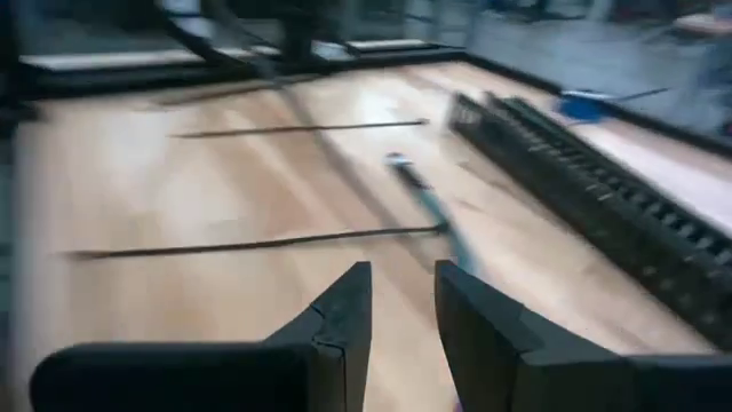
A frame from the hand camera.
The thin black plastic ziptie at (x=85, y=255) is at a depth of two hundred forty-four millimetres.
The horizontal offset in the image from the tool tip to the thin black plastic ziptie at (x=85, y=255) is one hundred ninety-nine millimetres left.
